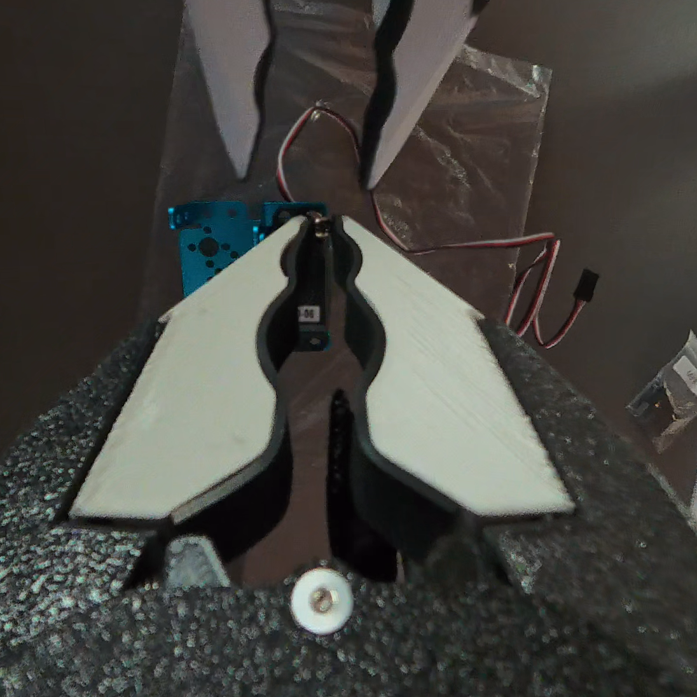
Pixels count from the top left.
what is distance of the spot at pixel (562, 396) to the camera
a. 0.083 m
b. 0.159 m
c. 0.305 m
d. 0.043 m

a.

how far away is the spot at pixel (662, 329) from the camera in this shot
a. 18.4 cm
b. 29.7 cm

b.

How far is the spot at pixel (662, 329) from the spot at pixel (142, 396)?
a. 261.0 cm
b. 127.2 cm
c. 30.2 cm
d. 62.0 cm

c.

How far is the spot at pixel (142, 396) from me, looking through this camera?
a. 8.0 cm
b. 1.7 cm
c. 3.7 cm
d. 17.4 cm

a.

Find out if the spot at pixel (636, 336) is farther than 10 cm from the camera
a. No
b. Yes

b.

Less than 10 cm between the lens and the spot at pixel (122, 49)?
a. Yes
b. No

b.

